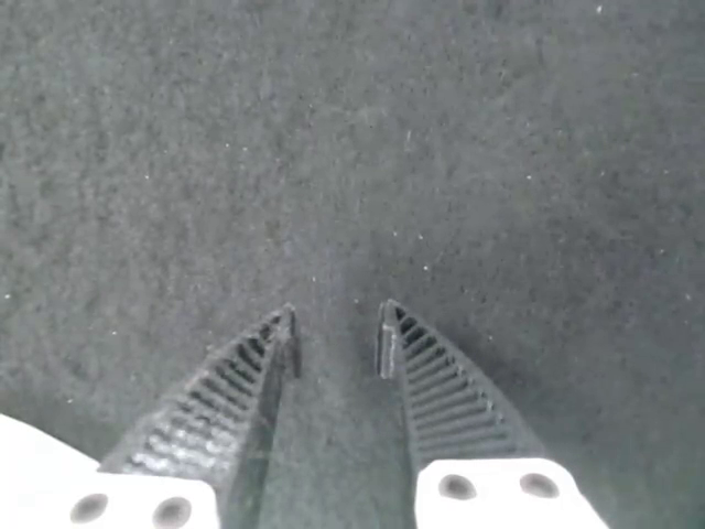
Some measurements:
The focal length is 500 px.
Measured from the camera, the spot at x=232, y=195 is 5.8in away.
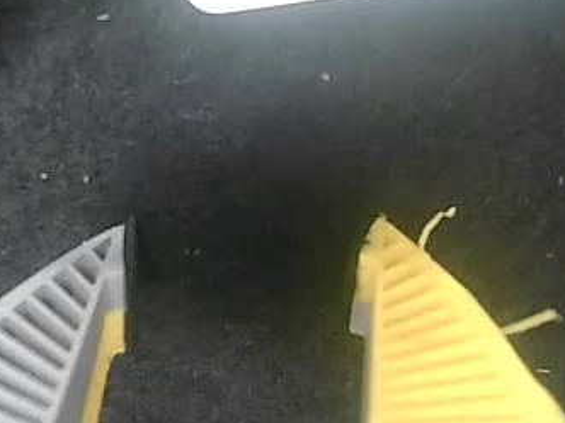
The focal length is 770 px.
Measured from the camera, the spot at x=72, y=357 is 3.7in away.
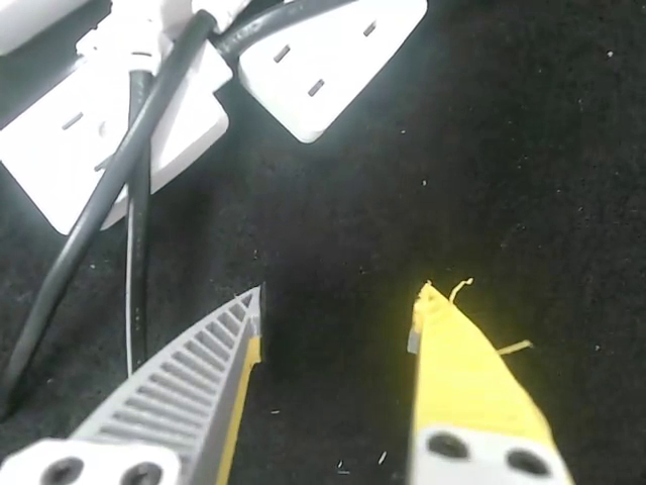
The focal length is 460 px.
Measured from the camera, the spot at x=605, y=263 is 6.3in away.
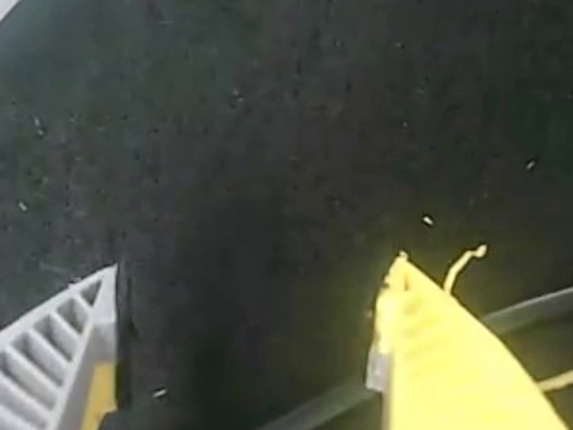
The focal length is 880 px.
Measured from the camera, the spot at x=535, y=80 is 6.1in away.
